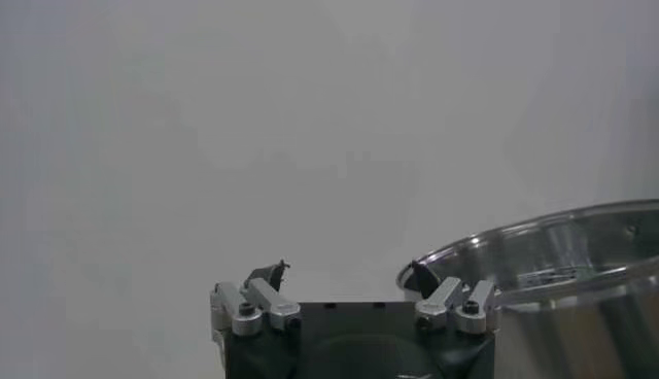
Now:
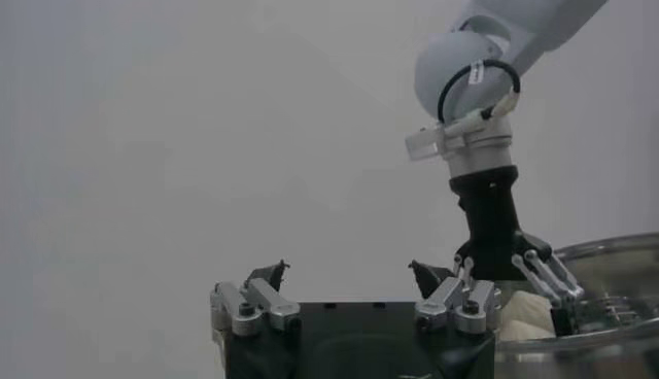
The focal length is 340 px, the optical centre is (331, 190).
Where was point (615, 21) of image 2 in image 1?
out of view
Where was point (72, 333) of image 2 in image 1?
[43, 291]
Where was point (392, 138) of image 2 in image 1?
[377, 106]
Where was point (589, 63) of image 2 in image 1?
[578, 39]
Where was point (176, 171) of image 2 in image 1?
[153, 130]
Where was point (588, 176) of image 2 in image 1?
[568, 153]
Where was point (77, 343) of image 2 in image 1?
[49, 301]
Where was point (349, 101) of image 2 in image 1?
[335, 65]
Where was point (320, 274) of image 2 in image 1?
[299, 240]
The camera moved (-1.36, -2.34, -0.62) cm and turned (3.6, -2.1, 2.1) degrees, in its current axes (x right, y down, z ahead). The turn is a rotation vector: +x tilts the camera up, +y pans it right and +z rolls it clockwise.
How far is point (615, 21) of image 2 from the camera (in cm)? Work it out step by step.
Same point in image 1: out of view, so can't triangulate
Estimated depth ~ 77.7 cm
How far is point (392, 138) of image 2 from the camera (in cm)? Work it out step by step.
Same point in image 1: (377, 106)
Lens distortion: small
Corrected for the turn = (377, 106) rotated by (-3.6, 2.1, -2.1) degrees = (386, 126)
Disparity in y = 126 - 138 = -12 px
Pixels from centre = 126 - 190 = -64 px
Depth = (focal length * move down - pixels from centre * move ahead) / disparity = (340 * (-2.34) - (-64) * (-0.62)) / (-12) = (-795.6 - 39.68) / (-12) = -835.28 / (-12) = 69.6 cm
